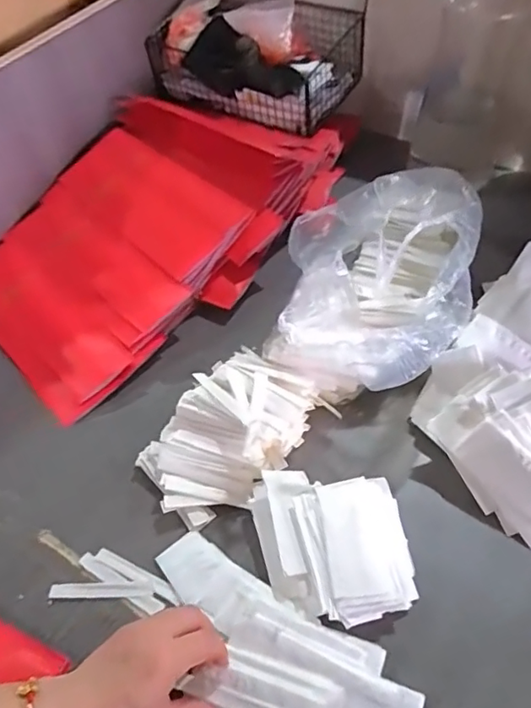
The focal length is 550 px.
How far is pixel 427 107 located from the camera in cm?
78.4

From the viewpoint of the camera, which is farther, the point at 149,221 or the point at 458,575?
the point at 149,221

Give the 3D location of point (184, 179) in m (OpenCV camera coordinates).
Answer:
(-0.100, -0.205, 0.686)

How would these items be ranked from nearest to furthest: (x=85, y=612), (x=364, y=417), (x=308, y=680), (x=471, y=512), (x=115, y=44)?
(x=308, y=680) → (x=85, y=612) → (x=471, y=512) → (x=364, y=417) → (x=115, y=44)

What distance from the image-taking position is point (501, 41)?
667mm

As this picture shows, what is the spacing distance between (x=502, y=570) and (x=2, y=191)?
725mm

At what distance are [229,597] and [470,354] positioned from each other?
309mm

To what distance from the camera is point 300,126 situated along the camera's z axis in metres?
0.78

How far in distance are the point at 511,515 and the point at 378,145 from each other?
0.61 m

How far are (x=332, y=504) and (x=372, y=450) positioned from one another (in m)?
0.10

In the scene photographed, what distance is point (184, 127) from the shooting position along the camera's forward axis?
73.1cm

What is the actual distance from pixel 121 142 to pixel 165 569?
0.58 metres

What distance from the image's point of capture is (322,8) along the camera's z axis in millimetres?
810

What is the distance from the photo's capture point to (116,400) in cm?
59.2

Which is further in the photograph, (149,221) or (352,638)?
(149,221)

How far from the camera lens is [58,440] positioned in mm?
568

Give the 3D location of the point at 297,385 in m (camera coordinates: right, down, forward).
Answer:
(0.030, 0.034, 0.537)

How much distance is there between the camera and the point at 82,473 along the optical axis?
0.54 meters

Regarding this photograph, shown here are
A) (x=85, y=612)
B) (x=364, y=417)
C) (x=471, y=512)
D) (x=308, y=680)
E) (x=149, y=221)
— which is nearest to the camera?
(x=308, y=680)

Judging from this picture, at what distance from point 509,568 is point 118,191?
61.1cm

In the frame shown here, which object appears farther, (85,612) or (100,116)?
(100,116)

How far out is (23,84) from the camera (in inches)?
27.62

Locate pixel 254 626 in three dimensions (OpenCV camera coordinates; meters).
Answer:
(-0.009, 0.222, 0.421)
